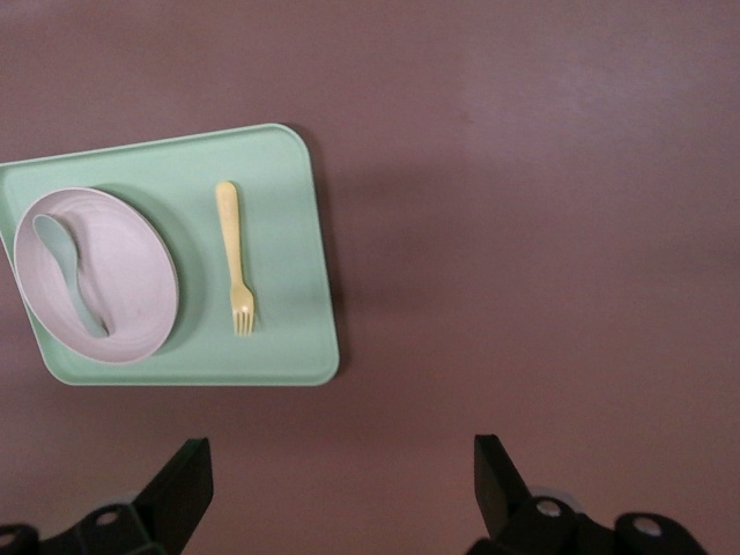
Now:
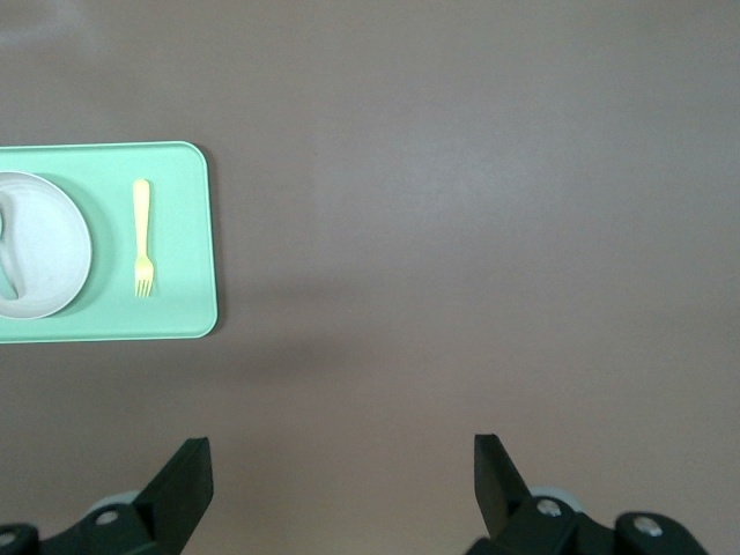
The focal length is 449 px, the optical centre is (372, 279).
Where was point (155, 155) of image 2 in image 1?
[238, 146]
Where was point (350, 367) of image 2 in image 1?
[524, 421]
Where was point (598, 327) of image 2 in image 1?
out of view
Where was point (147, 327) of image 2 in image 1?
[254, 369]
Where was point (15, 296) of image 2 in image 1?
[105, 333]
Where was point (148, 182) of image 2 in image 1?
[234, 184]
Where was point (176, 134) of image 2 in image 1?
[263, 113]
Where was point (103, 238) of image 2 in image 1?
[189, 262]
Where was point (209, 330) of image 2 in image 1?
[332, 374]
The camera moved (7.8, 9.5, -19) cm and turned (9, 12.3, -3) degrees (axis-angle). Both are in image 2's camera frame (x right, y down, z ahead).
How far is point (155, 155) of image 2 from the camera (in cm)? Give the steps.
Same point in image 1: (238, 146)
Lens distortion: small
Without the rotation = (238, 146) rotated by (-9, -12.3, 3) degrees = (137, 202)
Disparity in y = 202 − 155 = 47 px
Pixels from centre = 202 − 279 = -77 px
Depth = (focal length × move down − pixels from centre × move ahead) ÷ disparity = (449 × 9.5 − (-77) × (-19)) ÷ 47 = (4265.5 − 1463) ÷ 47 = 2802.5 ÷ 47 = 59.6 cm
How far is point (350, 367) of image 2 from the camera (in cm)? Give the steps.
Same point in image 1: (524, 421)
Lens distortion: small
Without the rotation = (524, 421) rotated by (-9, -12.3, 3) degrees = (419, 500)
Disparity in y = 500 − 367 = 133 px
Pixels from centre = 500 − 279 = 221 px
Depth = (focal length × move down − pixels from centre × move ahead) ÷ disparity = (449 × 9.5 − 221 × (-19)) ÷ 133 = (4265.5 − (-4199)) ÷ 133 = 8464.5 ÷ 133 = 63.6 cm
